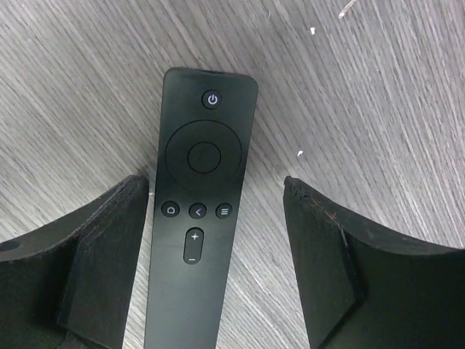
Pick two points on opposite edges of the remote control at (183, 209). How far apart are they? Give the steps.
True span ~ 3.6 cm
Edges: (154, 207), (237, 214)
Span in the image = sqrt((237 - 154)**2 + (214 - 207)**2) = 83 px
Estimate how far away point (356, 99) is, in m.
0.155
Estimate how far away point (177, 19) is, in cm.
13.1
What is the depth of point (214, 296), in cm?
16.3
